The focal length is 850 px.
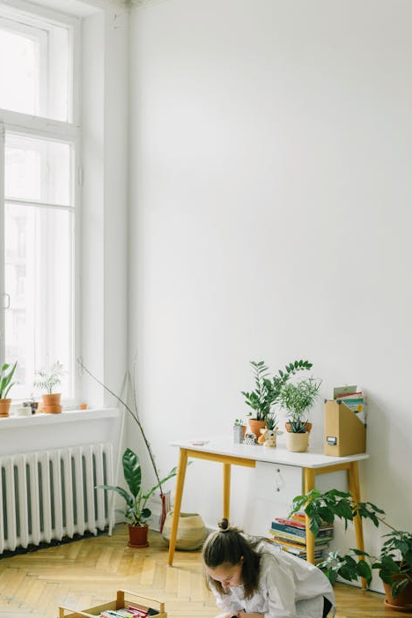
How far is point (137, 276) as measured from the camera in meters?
5.60

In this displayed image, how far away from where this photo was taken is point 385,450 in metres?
4.29

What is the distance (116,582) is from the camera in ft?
14.3

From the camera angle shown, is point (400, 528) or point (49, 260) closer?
point (400, 528)

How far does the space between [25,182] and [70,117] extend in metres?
0.55

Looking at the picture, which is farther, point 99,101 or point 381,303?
point 99,101

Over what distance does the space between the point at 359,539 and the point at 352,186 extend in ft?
5.85

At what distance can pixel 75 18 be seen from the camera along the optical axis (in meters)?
5.62

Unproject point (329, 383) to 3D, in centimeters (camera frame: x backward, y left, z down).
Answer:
(-453, -65, 39)

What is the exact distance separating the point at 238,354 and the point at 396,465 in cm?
117

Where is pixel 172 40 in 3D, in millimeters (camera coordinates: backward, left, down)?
(-5415, 215, -1667)

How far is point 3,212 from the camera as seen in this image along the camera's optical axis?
17.0 ft

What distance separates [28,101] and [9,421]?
6.84 ft

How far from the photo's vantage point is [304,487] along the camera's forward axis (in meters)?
4.03

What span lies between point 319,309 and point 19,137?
2.20m

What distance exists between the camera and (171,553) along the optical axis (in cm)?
471

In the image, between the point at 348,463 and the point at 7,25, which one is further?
the point at 7,25

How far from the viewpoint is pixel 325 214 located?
459cm

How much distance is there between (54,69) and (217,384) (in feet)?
7.74

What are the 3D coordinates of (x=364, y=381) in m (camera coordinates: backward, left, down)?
(-4.39, -0.80, 0.37)

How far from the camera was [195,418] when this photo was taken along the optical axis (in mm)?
5225
